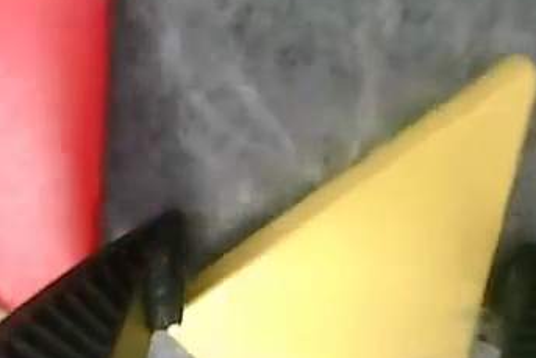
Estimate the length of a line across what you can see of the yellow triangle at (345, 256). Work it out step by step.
Real size ~ 3.6 cm
Edge pixels: (254, 234), (483, 291)
Apparent size = sqrt((483 - 254)**2 + (291 - 234)**2) = 236 px
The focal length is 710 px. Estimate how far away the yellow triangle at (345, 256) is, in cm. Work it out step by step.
Depth = focal length * real size / apparent size = 710 * 3.6 / 236 = 10.8 cm
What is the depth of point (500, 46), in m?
0.097
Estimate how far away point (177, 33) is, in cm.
10.0
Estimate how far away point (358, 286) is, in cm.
10.9
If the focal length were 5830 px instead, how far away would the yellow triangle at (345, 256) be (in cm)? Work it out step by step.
Depth = focal length * real size / apparent size = 5830 * 3.6 / 236 = 88.9 cm
